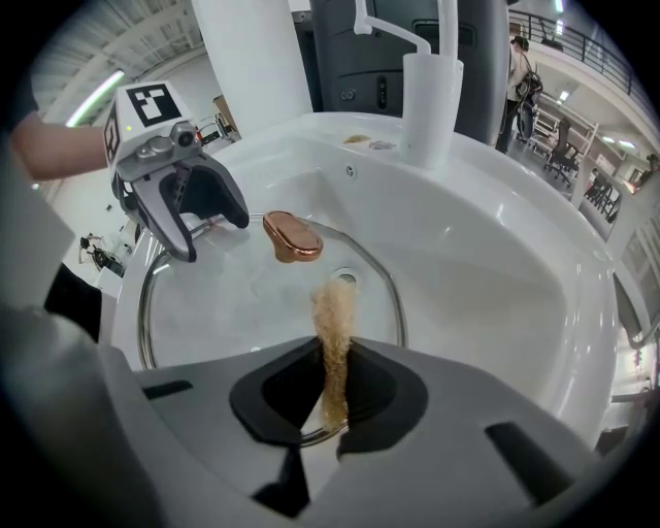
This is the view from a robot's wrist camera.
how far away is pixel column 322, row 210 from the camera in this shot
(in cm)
about 33.0 cm
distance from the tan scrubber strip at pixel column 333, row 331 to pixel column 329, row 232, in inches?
about 10.1 in
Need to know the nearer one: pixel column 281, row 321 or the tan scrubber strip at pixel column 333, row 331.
the tan scrubber strip at pixel column 333, row 331
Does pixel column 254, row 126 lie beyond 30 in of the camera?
no
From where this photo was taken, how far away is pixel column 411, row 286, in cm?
about 21.2 cm
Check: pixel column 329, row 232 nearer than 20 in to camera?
yes
